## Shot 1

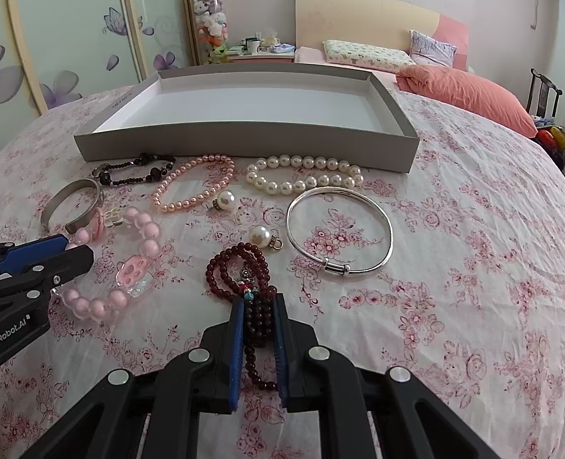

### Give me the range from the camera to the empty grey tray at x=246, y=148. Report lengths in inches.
7.9

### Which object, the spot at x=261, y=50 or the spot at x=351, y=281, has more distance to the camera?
spot at x=261, y=50

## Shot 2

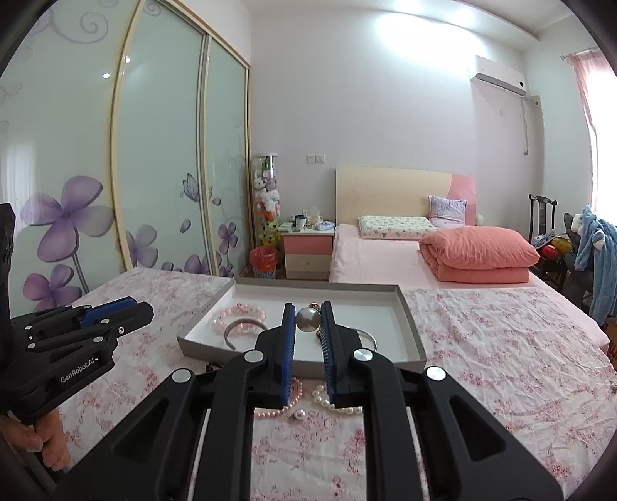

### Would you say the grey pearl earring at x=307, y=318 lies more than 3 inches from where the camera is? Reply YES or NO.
YES

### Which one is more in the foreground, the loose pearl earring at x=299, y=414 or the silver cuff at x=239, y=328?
loose pearl earring

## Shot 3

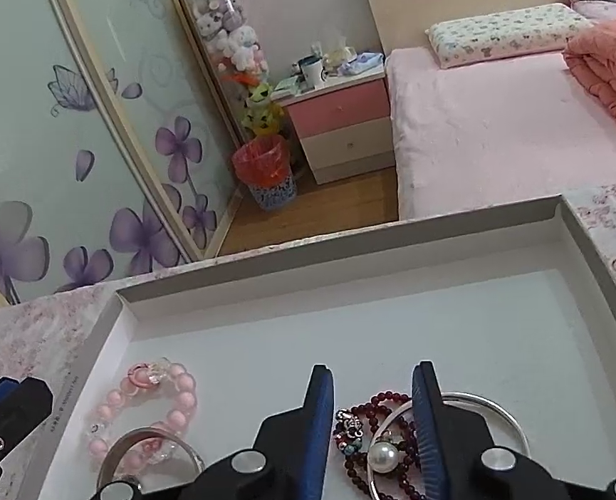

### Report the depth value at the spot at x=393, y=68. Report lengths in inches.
66.1

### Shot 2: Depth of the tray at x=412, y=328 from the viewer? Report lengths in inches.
11.9

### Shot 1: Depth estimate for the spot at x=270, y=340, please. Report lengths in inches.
4.5

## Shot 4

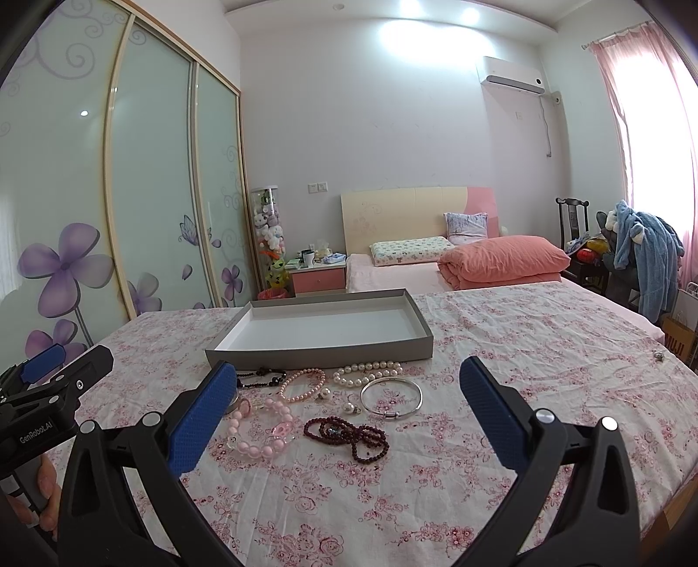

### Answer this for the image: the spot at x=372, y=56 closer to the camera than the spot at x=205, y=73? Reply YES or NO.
NO

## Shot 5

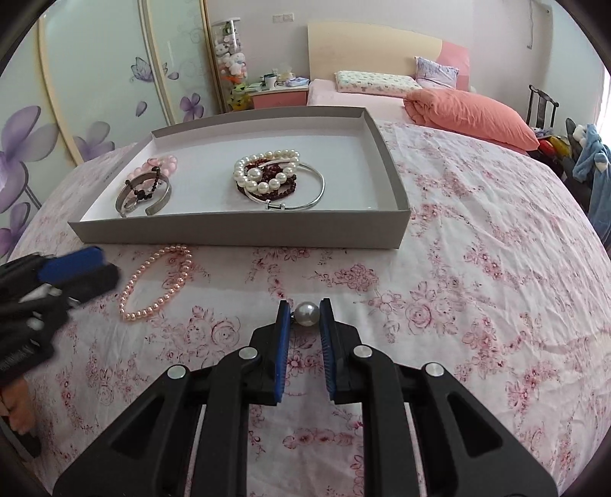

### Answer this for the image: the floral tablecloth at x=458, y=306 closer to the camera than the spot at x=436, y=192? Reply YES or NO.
YES

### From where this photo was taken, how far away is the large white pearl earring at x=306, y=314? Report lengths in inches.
4.6

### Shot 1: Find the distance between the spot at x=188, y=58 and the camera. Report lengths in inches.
69.9

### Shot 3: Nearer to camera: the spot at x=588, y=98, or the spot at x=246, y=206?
spot at x=588, y=98

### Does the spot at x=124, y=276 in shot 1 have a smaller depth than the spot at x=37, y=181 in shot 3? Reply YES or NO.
YES

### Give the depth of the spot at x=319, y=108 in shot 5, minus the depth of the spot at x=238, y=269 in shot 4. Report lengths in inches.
-72.6

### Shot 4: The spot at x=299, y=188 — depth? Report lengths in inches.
91.1

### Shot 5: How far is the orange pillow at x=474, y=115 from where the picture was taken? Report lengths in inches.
28.9

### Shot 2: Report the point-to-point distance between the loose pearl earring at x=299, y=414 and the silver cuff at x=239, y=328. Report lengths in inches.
6.9

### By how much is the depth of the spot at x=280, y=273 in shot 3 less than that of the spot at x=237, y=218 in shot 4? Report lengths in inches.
73.2

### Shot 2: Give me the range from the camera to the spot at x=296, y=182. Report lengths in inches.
90.4

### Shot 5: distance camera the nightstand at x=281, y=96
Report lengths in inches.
61.6

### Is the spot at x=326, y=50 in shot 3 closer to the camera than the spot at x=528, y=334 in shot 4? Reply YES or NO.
NO

